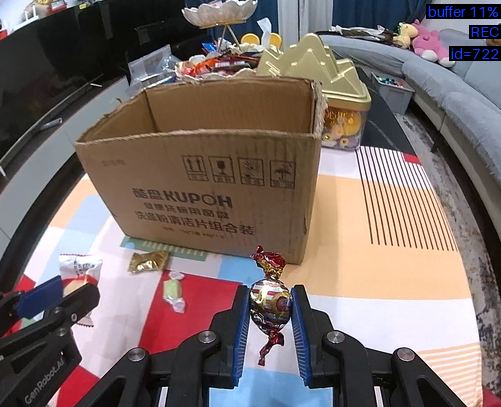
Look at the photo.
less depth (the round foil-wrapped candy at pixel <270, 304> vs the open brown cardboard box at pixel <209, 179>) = The round foil-wrapped candy.
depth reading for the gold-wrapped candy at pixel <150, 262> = 0.25m.
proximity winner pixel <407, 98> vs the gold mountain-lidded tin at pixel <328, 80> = The gold mountain-lidded tin at pixel <328, 80>.
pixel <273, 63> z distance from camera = 0.33m.
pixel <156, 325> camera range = 0.21m.
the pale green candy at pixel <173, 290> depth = 0.22m.
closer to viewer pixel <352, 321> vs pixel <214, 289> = Pixel <352, 321>.
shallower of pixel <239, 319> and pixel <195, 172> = Pixel <239, 319>.
